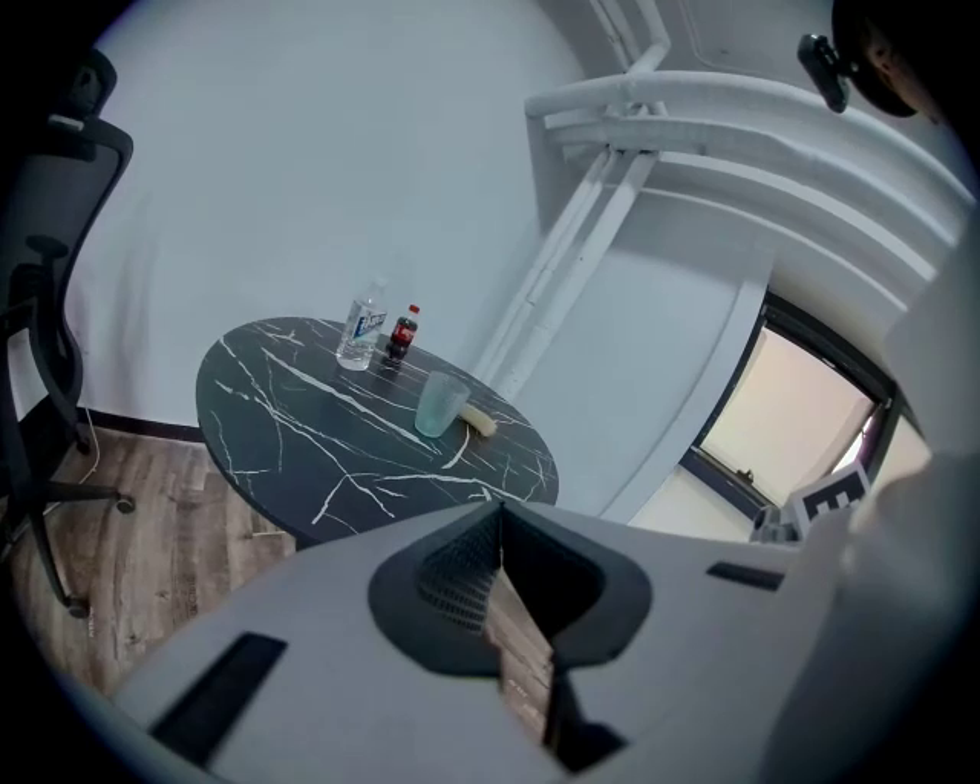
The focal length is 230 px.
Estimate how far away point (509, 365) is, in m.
0.916
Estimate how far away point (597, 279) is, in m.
0.936
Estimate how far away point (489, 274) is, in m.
1.122
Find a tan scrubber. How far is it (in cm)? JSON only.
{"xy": [470, 415], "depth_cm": 50.0}
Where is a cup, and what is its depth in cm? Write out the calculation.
Location: (444, 398)
Endpoints: (420, 398), (457, 414)
Apparent size = √((457 - 420)² + (414 - 398)²) = 40 px
Physical size ≈ 6.6 cm
Distance from the camera = focal length · physical size / apparent size = 230 · 6.6 / 40 = 38.0 cm
